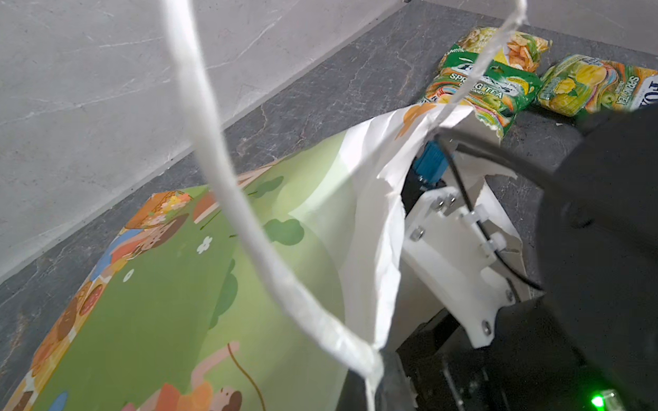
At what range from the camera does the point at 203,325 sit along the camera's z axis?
0.462ft

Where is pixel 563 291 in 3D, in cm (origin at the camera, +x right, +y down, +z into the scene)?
(5.0, 1.7, 7.1)

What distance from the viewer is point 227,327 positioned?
136 mm

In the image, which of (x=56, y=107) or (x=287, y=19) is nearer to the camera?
(x=56, y=107)

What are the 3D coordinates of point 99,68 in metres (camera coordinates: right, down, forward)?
(-0.250, -0.144, 0.422)

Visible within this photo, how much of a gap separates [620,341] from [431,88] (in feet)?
1.370

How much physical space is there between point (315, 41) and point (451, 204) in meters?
0.530

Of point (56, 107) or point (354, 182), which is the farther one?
point (56, 107)

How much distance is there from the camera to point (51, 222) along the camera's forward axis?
1.497 ft

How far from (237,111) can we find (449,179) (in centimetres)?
43.8

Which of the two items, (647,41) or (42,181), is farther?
(647,41)

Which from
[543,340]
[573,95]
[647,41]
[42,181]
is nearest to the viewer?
[543,340]

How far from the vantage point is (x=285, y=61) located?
1.929 feet

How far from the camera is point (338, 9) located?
623mm

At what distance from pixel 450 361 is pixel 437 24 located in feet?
2.104

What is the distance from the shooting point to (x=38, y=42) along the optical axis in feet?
1.245

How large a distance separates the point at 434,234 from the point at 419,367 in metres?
0.058

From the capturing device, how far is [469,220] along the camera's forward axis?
0.538 ft

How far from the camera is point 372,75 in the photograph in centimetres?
55.2

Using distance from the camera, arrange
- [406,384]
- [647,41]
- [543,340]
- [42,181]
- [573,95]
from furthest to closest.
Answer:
1. [647,41]
2. [42,181]
3. [573,95]
4. [543,340]
5. [406,384]

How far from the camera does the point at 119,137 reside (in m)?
0.468

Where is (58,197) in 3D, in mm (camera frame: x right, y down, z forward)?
(-304, -11, 453)

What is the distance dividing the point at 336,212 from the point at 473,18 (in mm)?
639
